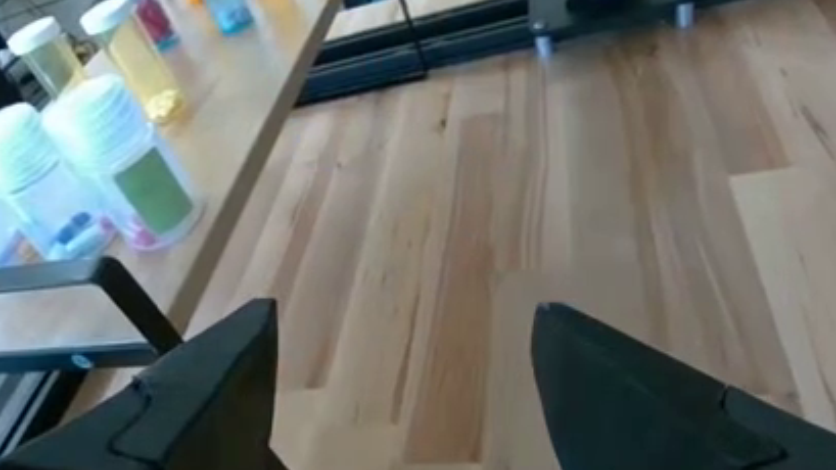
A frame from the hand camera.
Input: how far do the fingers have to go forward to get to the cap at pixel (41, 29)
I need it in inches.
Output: 9.7
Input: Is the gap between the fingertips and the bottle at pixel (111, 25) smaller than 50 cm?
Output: Yes
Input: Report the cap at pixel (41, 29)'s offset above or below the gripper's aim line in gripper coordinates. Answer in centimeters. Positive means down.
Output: -3.1
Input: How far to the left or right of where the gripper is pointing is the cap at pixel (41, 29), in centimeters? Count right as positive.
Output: -17.0
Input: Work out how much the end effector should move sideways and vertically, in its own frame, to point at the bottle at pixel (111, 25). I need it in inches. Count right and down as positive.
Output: (-5.0, -1.4)
